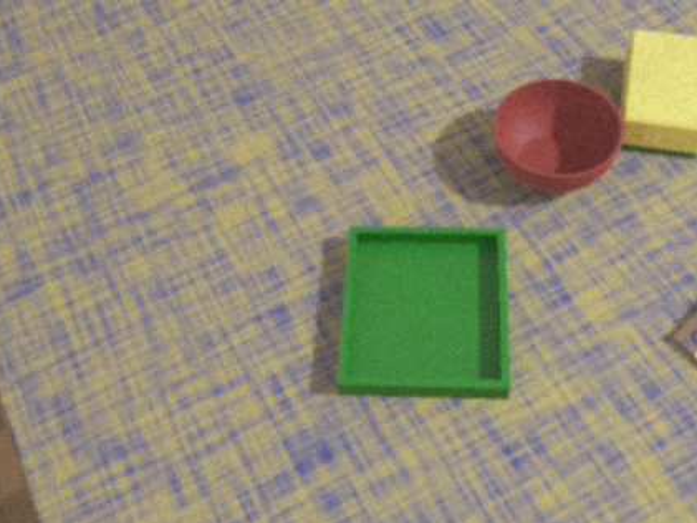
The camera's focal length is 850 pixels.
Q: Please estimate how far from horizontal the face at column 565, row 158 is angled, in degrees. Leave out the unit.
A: 0
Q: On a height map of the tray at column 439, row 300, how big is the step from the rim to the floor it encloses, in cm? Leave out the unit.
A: 1.2
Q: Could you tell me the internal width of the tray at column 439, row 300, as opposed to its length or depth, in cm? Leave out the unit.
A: 9.9
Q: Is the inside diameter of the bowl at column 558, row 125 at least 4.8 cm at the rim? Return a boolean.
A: True
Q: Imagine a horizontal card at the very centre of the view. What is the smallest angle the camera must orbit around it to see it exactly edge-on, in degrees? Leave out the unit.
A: 57
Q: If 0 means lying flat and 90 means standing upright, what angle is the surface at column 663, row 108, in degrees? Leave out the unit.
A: 0
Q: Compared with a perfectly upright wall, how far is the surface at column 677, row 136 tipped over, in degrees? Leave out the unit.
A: 0
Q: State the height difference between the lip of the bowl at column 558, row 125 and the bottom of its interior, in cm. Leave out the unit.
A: 3.9
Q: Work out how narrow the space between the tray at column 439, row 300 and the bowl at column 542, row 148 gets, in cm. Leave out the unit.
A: 3.8
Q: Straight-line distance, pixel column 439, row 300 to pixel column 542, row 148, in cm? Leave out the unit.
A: 15.8
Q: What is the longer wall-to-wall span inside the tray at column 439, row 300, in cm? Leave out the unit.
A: 11.2
